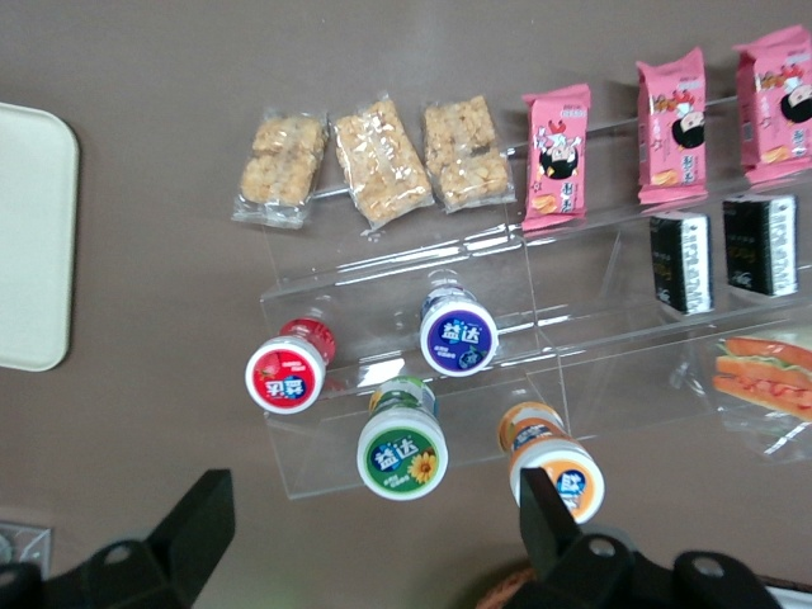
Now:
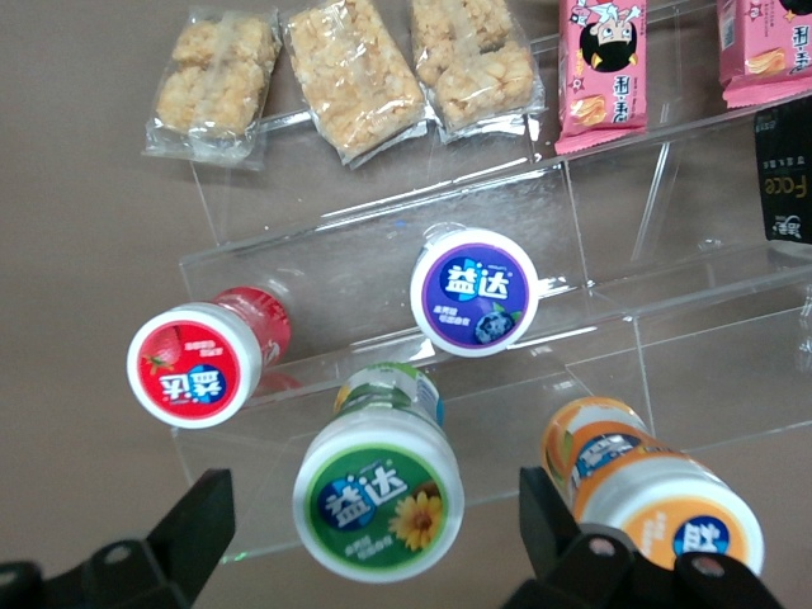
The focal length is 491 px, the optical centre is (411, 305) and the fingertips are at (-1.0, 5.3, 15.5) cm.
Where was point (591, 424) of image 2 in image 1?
[525, 419]
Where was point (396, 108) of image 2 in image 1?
[411, 195]
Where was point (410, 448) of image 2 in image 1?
[420, 430]
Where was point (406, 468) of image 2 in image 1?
[418, 440]
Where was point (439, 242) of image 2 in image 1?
[438, 308]
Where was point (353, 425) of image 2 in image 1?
[389, 417]
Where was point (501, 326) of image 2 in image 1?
[474, 359]
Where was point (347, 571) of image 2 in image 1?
[383, 493]
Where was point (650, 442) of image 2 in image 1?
[554, 430]
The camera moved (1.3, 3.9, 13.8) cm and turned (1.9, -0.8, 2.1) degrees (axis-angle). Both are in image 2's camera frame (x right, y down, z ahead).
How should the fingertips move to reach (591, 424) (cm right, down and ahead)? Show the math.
Same point in image 1: (525, 419)
Lens distortion: small
With the camera's turn undone = (525, 419) rotated by (-1.9, 0.8, -2.1) degrees = (538, 432)
Shift in x = 538 − 591 = -53 px
Pixels from centre = 538 − 411 = 127 px
Depth = (focal length × move right − pixels from centre × move ahead) ÷ shift = (491 × 1.3 − 127 × 13.8) ÷ (-53) = (638.3 − 1752.6) ÷ (-53) = -1114.3 ÷ (-53) = 21.0 cm
Right of the camera = (x − centre x) × depth ÷ focal length = (591 − 411) × 21.0 ÷ 491 = 7.7 cm
Down from the camera = (y − centre y) × depth ÷ focal length = (424 − 305) × 21.0 ÷ 491 = 5.1 cm
From the fingertips = (right, down, depth) − fingertips = (7.7, 5.1, 21.0) − (-1.0, 5.3, 15.5) = (8.7, -0.2, 5.5) cm
Between the fingers? no
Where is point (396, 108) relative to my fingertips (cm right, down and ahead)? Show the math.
Same point in image 1: (411, 195)
Lens distortion: small
With the camera's turn undone = (411, 195) rotated by (-1.9, 0.8, -2.1) degrees = (414, 212)
Shift in y = 212 − 108 = 104 px
Pixels from centre = 212 − 305 = -93 px
Depth = (focal length × move down − pixels from centre × move ahead) ÷ shift = (491 × 3.9 − (-93) × 13.8) ÷ 104 = (1914.9 − (-1283.4)) ÷ 104 = 3198.3 ÷ 104 = 30.8 cm
Right of the camera = (x − centre x) × depth ÷ focal length = (396 − 411) × 30.8 ÷ 491 = -0.9 cm
Down from the camera = (y − centre y) × depth ÷ focal length = (108 − 305) × 30.8 ÷ 491 = -12.4 cm
From the fingertips = (right, down, depth) − fingertips = (-0.9, -12.4, 30.8) − (-1.0, 5.3, 15.5) = (0.1, -17.7, 15.3) cm
Between the fingers? no
